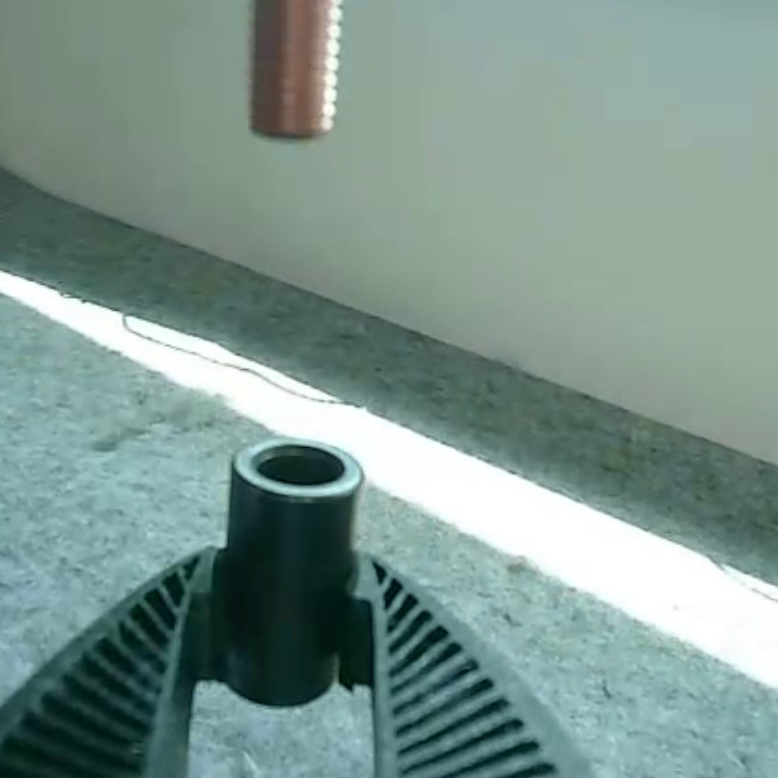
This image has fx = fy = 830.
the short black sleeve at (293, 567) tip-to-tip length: 0.039 metres
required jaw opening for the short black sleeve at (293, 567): 0.018 metres
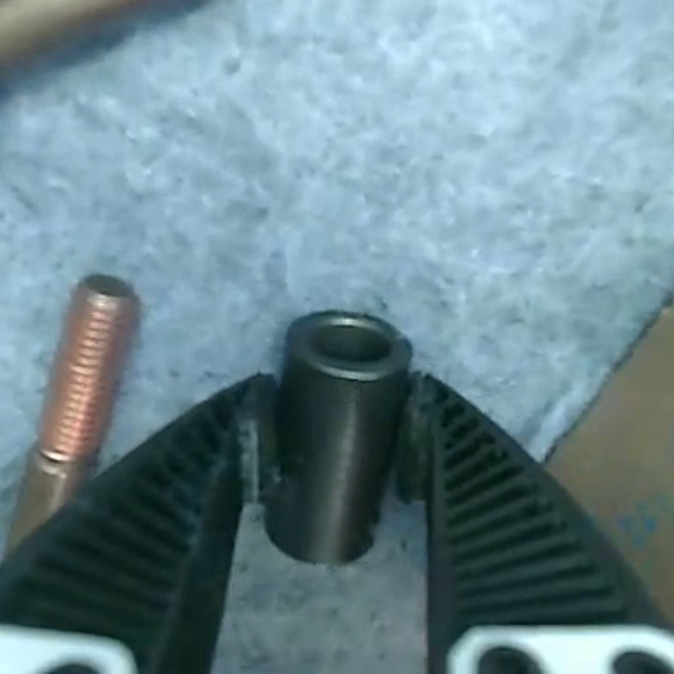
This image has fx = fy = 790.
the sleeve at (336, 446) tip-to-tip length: 0.037 metres
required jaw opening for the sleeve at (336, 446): 0.018 metres
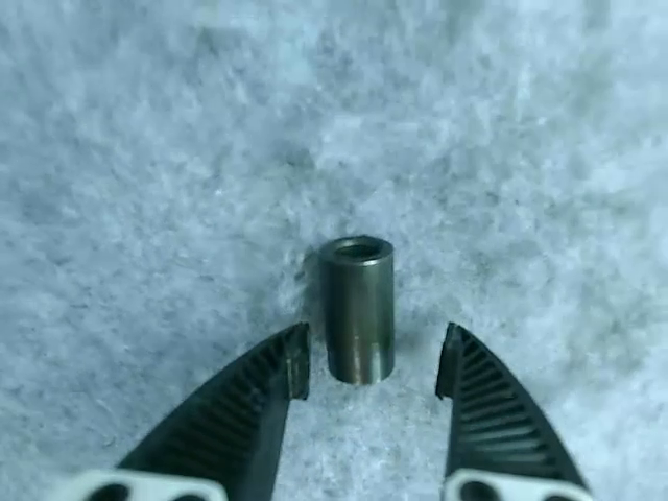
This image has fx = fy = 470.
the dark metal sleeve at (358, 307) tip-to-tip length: 0.039 metres
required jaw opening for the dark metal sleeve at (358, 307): 0.018 metres
